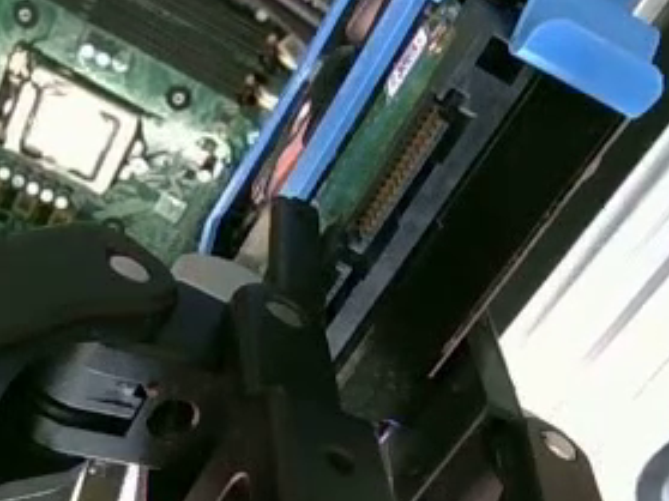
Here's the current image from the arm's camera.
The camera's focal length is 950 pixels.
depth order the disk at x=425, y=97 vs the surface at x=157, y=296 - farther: The disk at x=425, y=97
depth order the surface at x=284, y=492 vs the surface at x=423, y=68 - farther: The surface at x=423, y=68
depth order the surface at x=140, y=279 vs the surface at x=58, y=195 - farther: The surface at x=58, y=195
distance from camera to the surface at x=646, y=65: 11.7 centimeters
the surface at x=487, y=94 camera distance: 12.5 centimeters
